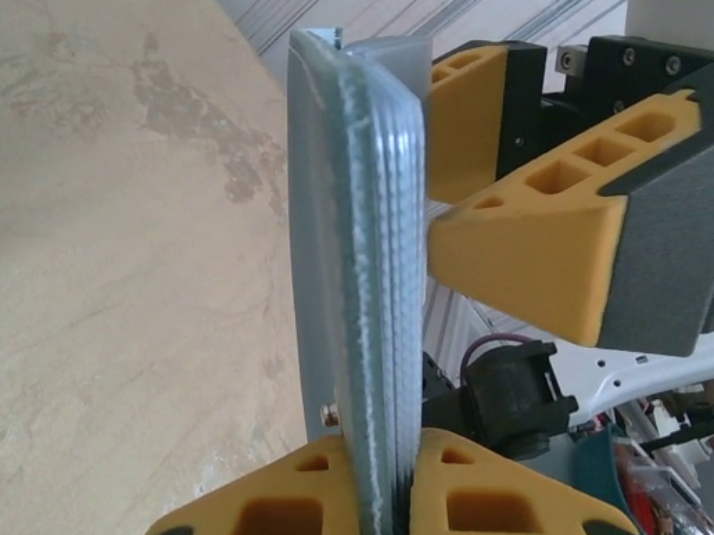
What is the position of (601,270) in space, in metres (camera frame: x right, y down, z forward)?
(0.048, 0.001, 0.105)

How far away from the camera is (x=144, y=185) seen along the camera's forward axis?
1.314 feet

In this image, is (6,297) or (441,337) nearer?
(6,297)

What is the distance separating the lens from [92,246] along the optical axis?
34.3 cm

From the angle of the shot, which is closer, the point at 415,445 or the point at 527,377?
the point at 415,445

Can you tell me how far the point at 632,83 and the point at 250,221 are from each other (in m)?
0.367

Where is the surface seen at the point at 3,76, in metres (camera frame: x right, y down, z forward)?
(-0.225, -0.122, 0.349)

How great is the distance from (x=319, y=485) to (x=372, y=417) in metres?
0.013

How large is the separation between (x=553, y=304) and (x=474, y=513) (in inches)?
2.15

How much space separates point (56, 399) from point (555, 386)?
34.4cm

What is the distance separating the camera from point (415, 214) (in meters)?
0.065

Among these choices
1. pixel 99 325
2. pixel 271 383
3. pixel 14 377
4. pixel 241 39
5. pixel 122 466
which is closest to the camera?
pixel 14 377

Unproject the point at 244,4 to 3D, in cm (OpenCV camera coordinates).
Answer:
(-14.0, -32.8, 67.3)

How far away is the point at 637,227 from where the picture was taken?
0.338 feet

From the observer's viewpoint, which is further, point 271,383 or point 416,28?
point 416,28

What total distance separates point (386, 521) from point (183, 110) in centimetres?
46.8

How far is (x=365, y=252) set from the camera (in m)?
0.063

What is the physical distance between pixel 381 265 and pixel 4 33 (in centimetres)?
41.4

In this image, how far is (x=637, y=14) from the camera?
6.27 inches

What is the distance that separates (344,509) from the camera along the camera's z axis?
0.220 ft

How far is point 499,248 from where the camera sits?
11.1 cm

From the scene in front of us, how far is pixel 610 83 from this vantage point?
159 mm

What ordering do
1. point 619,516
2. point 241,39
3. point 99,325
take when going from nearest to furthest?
1. point 619,516
2. point 99,325
3. point 241,39
